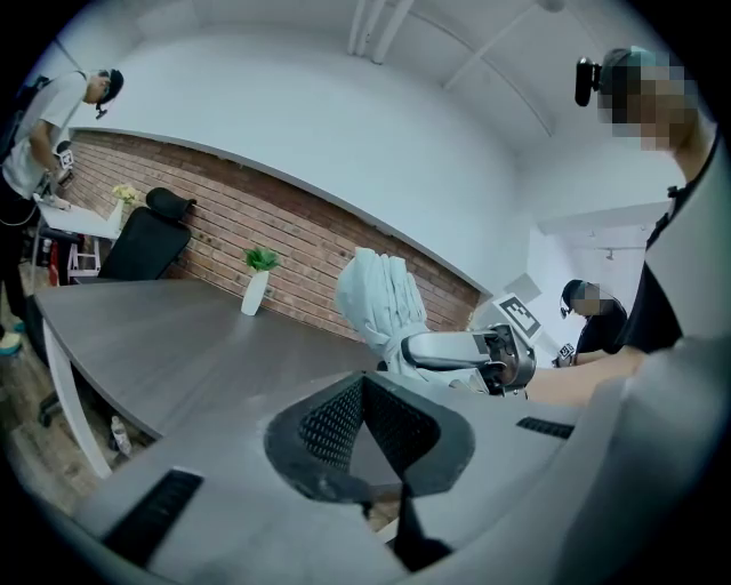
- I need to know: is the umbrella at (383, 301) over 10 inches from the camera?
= no
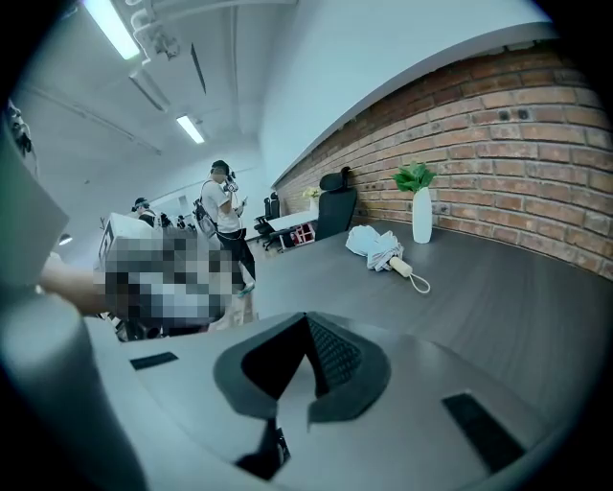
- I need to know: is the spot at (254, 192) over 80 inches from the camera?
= yes
